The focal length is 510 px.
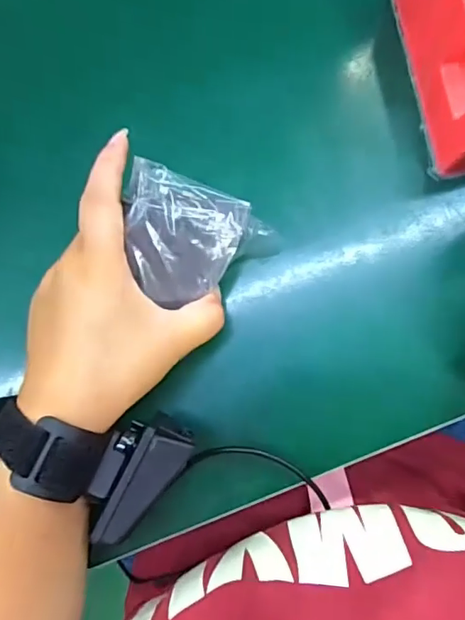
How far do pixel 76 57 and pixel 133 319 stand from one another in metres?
0.29

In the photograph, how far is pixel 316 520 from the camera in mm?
269

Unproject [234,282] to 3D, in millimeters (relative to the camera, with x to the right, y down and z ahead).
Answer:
(2, -18, 330)

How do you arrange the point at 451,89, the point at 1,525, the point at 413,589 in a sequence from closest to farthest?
the point at 413,589, the point at 1,525, the point at 451,89

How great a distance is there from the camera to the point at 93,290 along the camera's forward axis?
24.0 centimetres

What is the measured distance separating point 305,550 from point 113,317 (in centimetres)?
14.7

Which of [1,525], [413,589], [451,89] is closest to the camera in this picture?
[413,589]

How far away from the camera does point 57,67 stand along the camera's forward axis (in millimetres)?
424

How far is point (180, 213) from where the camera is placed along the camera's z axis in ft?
0.83

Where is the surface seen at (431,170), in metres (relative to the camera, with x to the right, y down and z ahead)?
(0.127, -0.088, 0.316)

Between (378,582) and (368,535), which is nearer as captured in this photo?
(378,582)

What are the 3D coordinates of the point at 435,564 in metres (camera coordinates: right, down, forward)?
(0.093, 0.116, 0.227)

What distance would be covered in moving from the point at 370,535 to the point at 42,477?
16.1cm

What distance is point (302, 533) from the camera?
10.24 inches

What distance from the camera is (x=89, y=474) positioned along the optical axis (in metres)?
0.25

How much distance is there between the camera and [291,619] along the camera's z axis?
0.22 metres

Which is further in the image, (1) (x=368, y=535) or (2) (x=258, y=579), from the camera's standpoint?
(1) (x=368, y=535)

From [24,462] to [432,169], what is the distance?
28.2cm

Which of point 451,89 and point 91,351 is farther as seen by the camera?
point 451,89

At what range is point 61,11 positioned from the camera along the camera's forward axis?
1.333 ft

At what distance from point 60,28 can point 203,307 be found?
0.29 m

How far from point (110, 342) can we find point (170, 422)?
8.1cm

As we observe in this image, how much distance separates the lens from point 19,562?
0.25 m
